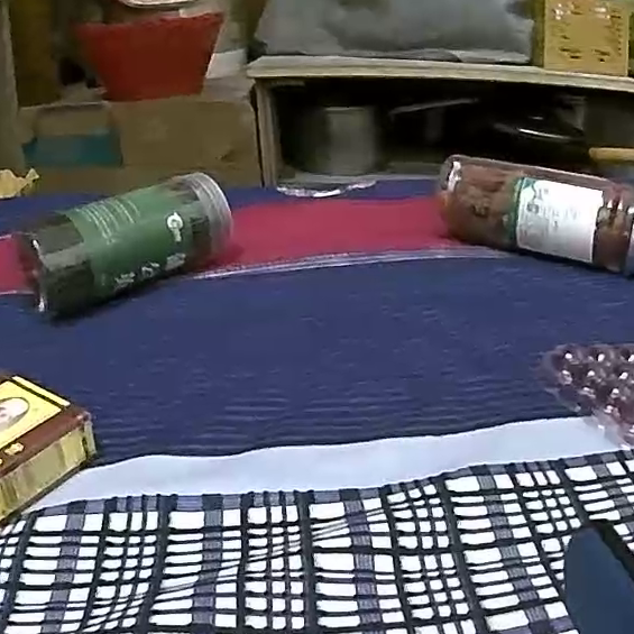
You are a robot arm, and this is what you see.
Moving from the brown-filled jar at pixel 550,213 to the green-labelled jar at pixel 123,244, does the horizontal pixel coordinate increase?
no
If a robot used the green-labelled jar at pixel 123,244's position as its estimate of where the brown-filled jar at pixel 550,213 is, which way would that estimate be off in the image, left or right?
left
